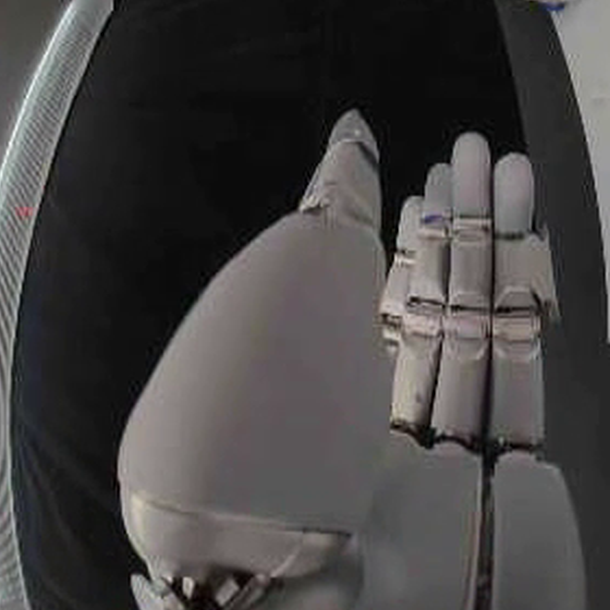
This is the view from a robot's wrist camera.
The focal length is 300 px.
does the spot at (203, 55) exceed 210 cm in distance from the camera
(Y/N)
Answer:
N
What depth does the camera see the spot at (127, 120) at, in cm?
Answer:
90.9
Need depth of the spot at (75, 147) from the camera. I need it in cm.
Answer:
102.1
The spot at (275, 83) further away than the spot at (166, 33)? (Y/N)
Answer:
N
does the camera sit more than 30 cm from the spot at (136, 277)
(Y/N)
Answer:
Y
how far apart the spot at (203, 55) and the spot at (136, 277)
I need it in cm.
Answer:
62.8
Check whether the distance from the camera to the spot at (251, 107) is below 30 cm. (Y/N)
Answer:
N
